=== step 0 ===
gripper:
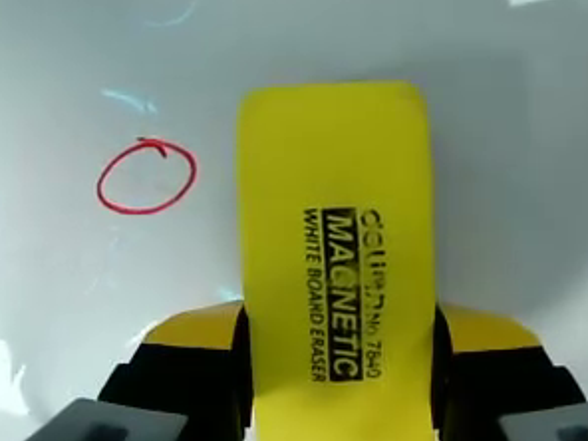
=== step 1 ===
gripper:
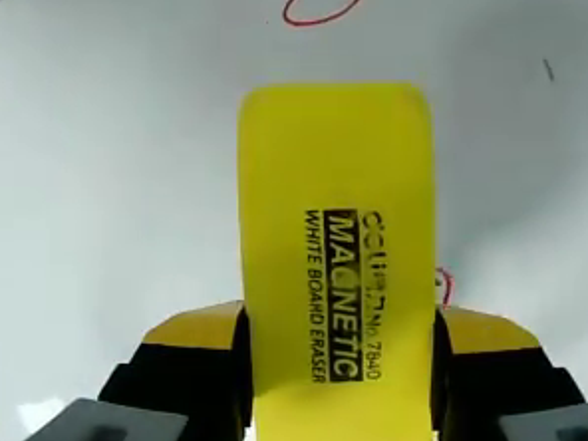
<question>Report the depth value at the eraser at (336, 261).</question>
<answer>About 9.3 centimetres.</answer>
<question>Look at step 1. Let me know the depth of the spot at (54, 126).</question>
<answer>About 21.8 centimetres.</answer>
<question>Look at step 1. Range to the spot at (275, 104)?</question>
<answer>About 9.2 centimetres.</answer>
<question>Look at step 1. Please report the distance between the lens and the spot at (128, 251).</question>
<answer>About 20.4 centimetres.</answer>
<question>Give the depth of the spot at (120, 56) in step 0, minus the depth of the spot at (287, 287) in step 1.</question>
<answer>5.3 centimetres.</answer>
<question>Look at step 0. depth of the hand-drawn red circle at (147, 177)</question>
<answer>About 14.4 centimetres.</answer>
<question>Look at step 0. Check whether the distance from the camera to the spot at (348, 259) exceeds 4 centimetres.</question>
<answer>Yes.</answer>
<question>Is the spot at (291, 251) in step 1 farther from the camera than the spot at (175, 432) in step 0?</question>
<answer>Yes.</answer>
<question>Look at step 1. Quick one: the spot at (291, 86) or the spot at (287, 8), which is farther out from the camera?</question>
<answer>The spot at (287, 8).</answer>
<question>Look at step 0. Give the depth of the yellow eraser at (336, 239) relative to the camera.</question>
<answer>About 9.3 centimetres.</answer>
